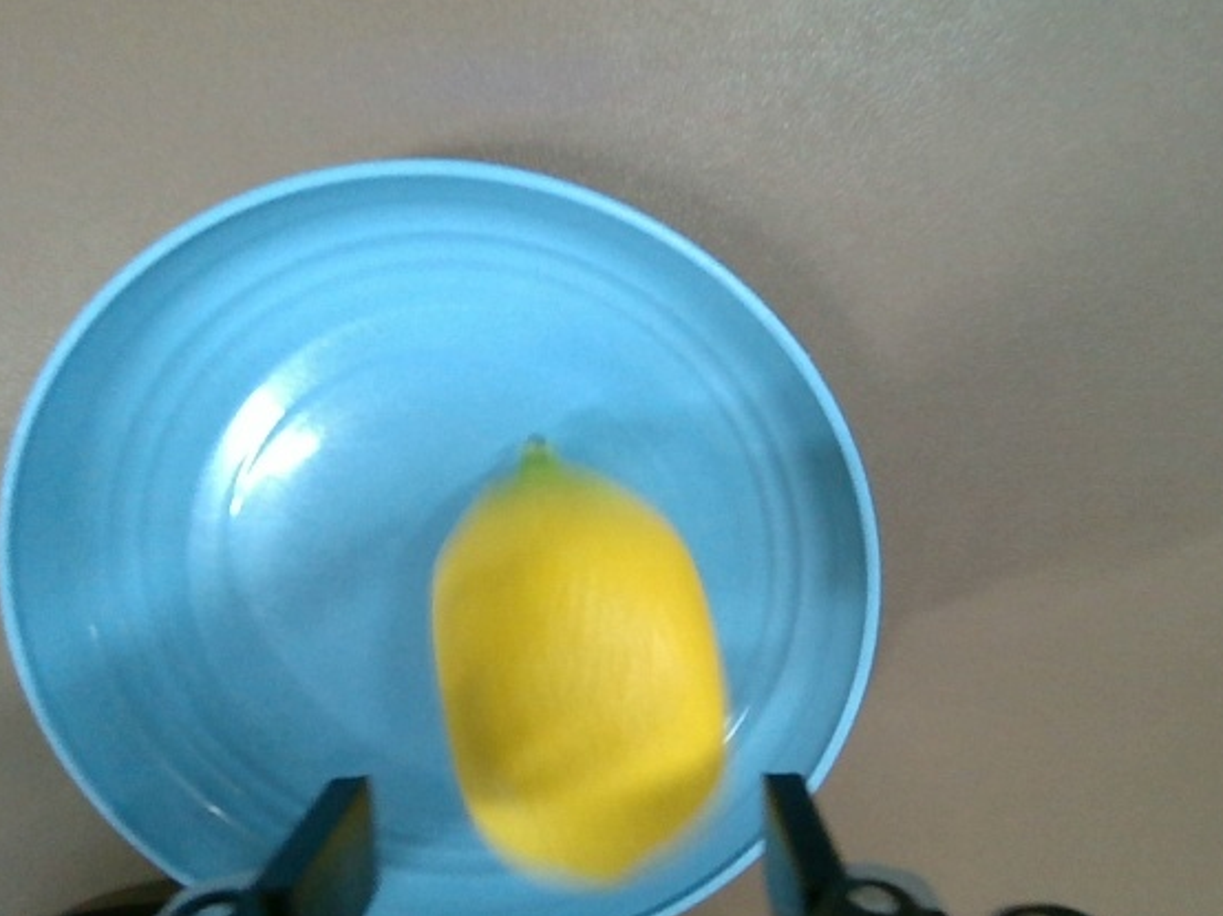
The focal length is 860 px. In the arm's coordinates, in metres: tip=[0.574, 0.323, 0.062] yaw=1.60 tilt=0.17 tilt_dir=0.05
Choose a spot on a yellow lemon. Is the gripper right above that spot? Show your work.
Yellow lemon: pixel (577, 698)
Going straight down, the gripper lands at: (573, 749)
Offset right in the image ≈ 0.001 m
Offset up in the image ≈ 0.011 m
Image right, in the arm's axes = (cos(yaw), sin(yaw)) = (cos(1.60), sin(1.60)) = (-0.029, 1.000)
Image up, in the arm's axes = (-sin(yaw), cos(yaw)) = (-1.000, -0.029)
Move = offset right × image right + offset up × image up = 0.001 × (-0.029, 1.000) + 0.011 × (-1.000, -0.029) = (-0.011, 0.001) m
New position = tip + move = (0.574, 0.323) + (-0.011, 0.001) = (0.563, 0.324) m
Length of the move = √((-0.011)² + 0.001²) = 0.011 m
Lined up (within 0.02 m)? 0.011 < 0.02, so yes
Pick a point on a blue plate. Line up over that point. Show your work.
Blue plate: pixel (179, 510)
Going straight down, the gripper lands at: (573, 749)
Offset right in the image ≈ -0.099 m
Offset up in the image ≈ 0.040 m
Image right, in the arm's axes = (cos(yaw), sin(yaw)) = (cos(1.60), sin(1.60)) = (-0.029, 1.000)
Image up, in the arm's axes = (-sin(yaw), cos(yaw)) = (-1.000, -0.029)
Move = offset right × image right + offset up × image up = -0.099 × (-0.029, 1.000) + 0.040 × (-1.000, -0.029) = (-0.037, -0.100) m
New position = tip + move = (0.574, 0.323) + (-0.037, -0.100) = (0.537, 0.223) m
Length of the move = √((-0.037)² + (-0.100)²) = 0.107 m
Lined up before moving (within 0.02 m)? 0.107 ≥ 0.02, so no
